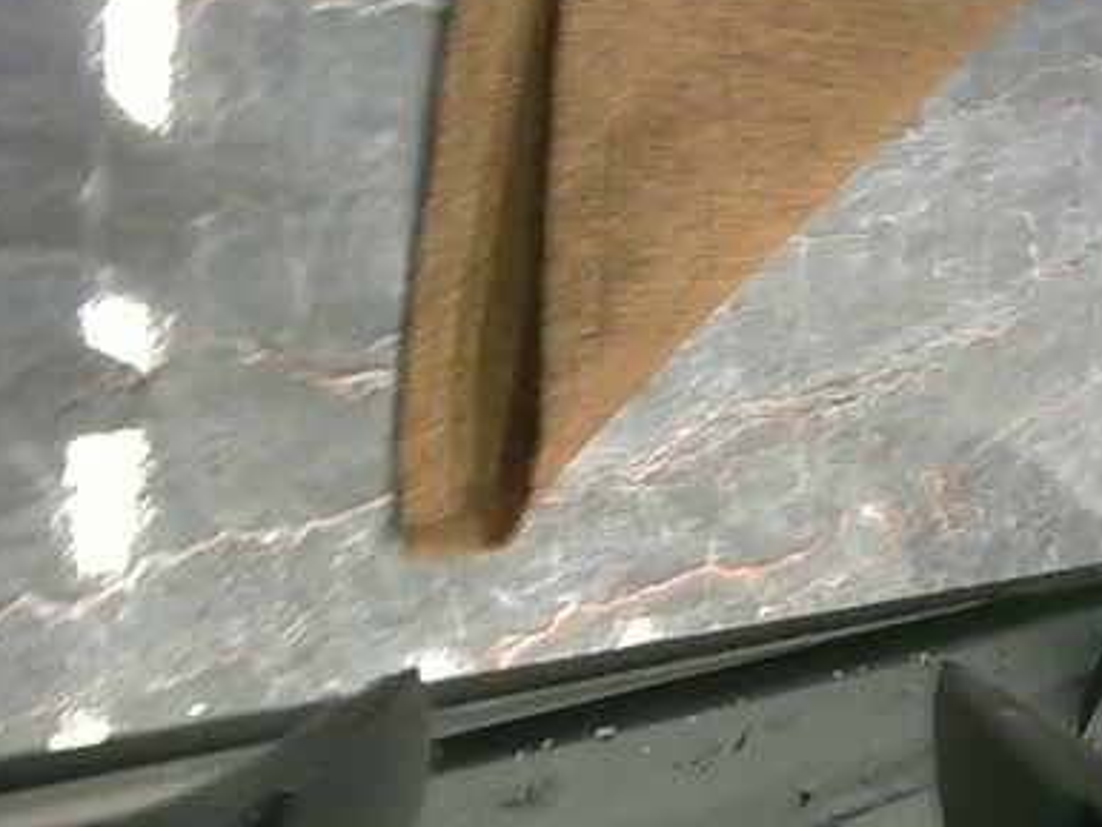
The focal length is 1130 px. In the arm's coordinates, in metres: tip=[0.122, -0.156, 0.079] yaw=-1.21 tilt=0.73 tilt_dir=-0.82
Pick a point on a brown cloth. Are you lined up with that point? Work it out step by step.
Brown cloth: at (682, 47)
Where the gripper would land if it went straight down: (406, 477)
Error right in the image ≈ 0.061 m
Error up in the image ≈ 0.062 m
Image right, in the arm's axes = (cos(yaw), sin(yaw)) = (cos(-1.21), sin(-1.21)) = (0.353, -0.936)
Image up, in the arm's axes = (-sin(yaw), cos(yaw)) = (0.936, 0.353)
Move = error right * image right + error up * image up = 0.061 * (0.353, -0.936) + 0.062 * (0.936, 0.353) = (0.080, -0.035) m
New position = tip + move = (0.122, -0.156) + (0.080, -0.035) = (0.202, -0.191) m
Length of the move = sqrt(0.080^2 + (-0.035)^2) = 0.087 m
Lined up (within 0.02 m)? 0.087 >= 0.02, so no
